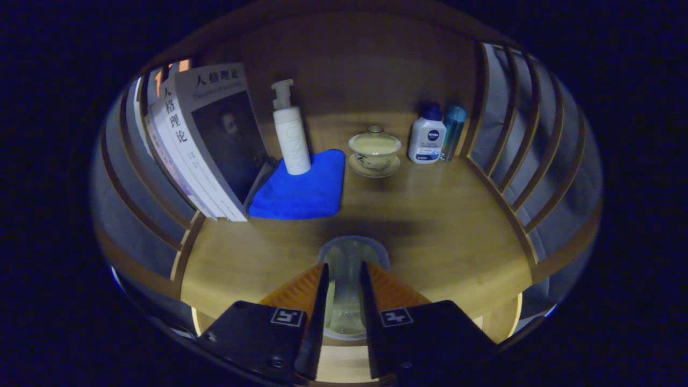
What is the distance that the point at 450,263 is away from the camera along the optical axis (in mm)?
162

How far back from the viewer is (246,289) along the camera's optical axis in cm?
14.7

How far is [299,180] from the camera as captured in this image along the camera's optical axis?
263mm

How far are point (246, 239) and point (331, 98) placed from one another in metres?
0.274

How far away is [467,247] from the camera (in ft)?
0.568

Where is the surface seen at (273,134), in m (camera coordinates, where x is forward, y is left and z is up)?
(0.278, 0.139, 0.130)

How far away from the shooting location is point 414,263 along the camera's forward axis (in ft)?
0.557

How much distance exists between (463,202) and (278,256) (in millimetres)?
279

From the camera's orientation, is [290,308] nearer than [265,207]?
Yes

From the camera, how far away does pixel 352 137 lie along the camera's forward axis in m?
0.267

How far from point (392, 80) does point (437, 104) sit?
86mm

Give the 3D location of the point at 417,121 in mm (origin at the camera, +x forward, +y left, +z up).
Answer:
(251, -116, 145)

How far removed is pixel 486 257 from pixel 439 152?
225mm

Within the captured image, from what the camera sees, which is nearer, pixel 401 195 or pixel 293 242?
pixel 293 242

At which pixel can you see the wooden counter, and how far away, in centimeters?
(457, 231), 19.4 centimeters

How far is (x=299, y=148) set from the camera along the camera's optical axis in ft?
0.860

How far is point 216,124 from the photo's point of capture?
0.490 feet

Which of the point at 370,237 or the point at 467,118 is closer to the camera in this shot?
the point at 370,237

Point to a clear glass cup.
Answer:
(352, 255)
